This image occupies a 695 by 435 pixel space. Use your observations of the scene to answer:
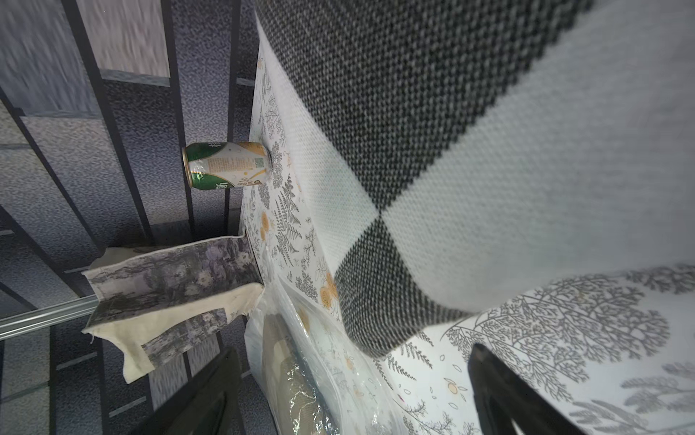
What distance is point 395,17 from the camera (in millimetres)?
67

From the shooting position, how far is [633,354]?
0.352 ft

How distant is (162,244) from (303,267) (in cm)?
52.5

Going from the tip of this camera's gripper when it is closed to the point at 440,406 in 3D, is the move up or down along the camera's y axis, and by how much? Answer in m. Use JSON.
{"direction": "down", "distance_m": 0.094}

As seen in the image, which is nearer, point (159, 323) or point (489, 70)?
point (489, 70)

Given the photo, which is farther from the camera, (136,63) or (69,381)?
(69,381)

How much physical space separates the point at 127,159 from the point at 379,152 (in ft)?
1.886

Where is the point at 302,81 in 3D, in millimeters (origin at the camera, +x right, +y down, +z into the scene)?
(-20, -53, 101)

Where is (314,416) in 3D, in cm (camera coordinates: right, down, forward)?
(-5.6, 28.5, 37.7)

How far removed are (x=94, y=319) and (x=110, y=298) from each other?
0.052 m

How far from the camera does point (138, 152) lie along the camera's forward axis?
1.499 ft

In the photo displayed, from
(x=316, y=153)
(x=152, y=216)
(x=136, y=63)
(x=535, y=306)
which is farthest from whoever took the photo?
(x=152, y=216)

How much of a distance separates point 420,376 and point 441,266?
184 millimetres

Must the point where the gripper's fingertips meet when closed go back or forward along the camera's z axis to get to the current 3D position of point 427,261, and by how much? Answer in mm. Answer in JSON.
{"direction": "back", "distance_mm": 18}

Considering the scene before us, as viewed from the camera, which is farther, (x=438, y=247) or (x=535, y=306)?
(x=535, y=306)

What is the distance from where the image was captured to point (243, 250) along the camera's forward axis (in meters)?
0.617

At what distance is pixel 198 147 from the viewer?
350mm

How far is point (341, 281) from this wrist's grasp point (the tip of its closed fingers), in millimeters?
35

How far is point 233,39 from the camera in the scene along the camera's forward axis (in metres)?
0.394

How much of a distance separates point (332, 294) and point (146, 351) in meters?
0.502

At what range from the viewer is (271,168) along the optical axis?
410 mm

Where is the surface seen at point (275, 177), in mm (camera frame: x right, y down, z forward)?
(-125, -66, 404)

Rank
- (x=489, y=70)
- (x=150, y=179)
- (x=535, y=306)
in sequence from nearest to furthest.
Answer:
1. (x=489, y=70)
2. (x=535, y=306)
3. (x=150, y=179)

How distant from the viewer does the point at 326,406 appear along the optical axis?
39.0 cm

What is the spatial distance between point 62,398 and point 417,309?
94.4 cm

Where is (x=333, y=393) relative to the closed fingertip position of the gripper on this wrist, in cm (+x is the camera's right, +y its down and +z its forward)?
(-2.7, 19.3, 27.0)

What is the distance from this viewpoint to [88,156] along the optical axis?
422 millimetres
